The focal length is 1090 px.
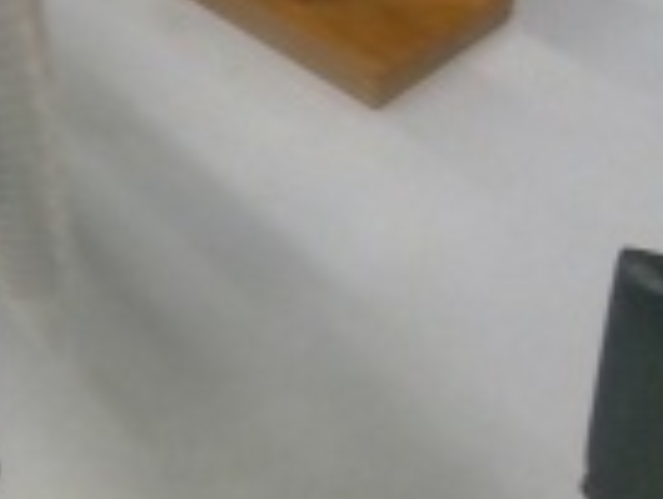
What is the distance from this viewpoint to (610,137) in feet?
1.095

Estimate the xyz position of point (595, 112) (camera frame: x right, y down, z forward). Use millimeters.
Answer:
(78, -41, 342)

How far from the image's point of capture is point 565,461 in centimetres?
25.6

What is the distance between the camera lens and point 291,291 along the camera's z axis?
11.28 inches

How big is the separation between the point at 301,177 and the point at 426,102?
2.02 inches

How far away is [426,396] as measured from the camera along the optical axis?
0.875ft

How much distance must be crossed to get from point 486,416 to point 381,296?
0.142 feet

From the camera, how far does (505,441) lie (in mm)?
259

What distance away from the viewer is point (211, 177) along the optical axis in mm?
314

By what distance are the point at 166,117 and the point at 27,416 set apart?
0.114 metres

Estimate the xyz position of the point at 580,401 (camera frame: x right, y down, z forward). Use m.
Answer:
(0.058, 0.036, 0.268)

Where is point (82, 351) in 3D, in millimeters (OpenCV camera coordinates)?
(-63, 26, 269)

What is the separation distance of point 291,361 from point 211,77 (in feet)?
0.379

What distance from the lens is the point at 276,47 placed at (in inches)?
13.92

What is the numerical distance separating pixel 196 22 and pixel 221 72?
0.028m

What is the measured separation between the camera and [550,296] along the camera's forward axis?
29.0cm

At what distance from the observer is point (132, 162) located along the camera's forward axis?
0.317 metres
